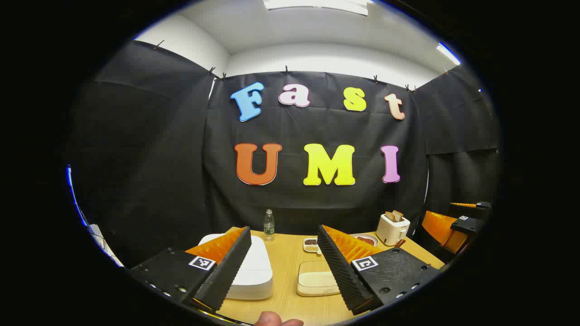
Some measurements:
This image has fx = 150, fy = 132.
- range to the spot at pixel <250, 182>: 86.2cm.
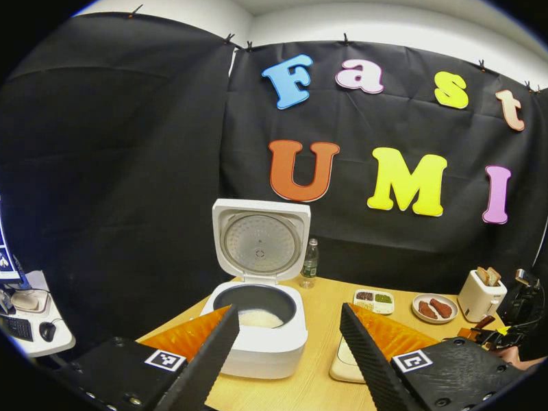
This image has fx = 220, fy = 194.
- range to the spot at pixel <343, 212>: 84.8cm.
